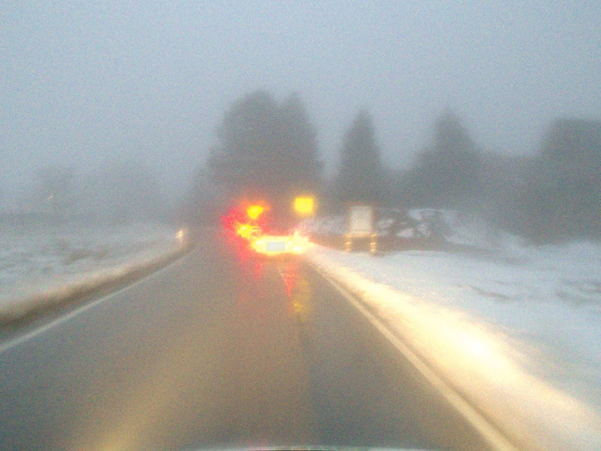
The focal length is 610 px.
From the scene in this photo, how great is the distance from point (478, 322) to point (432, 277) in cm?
998

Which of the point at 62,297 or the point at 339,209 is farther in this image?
the point at 339,209

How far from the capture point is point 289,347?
7586mm

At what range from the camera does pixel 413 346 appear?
7763 mm

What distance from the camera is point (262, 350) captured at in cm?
739

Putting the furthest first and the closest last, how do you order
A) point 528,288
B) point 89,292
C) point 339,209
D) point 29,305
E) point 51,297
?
point 339,209, point 528,288, point 89,292, point 51,297, point 29,305

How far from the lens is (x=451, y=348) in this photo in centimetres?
747

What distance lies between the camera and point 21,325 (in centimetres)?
906

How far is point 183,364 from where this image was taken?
21.7 ft

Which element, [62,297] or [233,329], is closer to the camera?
[233,329]

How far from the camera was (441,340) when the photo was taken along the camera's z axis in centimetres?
800

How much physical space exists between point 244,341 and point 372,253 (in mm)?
21043

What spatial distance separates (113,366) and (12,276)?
474 inches

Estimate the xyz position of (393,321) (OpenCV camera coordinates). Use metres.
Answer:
(1.48, 1.45, 9.70)

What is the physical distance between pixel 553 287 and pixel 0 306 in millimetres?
13698

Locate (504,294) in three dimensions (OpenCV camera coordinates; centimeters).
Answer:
(462, 149, 1383)

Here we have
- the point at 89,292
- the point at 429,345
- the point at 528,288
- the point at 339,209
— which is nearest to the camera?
the point at 429,345

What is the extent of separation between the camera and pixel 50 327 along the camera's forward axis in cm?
902

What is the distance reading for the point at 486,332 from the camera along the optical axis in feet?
24.8

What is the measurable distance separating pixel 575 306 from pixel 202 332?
7907mm

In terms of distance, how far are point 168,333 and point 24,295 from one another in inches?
167

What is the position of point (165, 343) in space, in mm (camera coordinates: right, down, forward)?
(-1725, 1444, 7756)

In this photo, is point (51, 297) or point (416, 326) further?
point (51, 297)
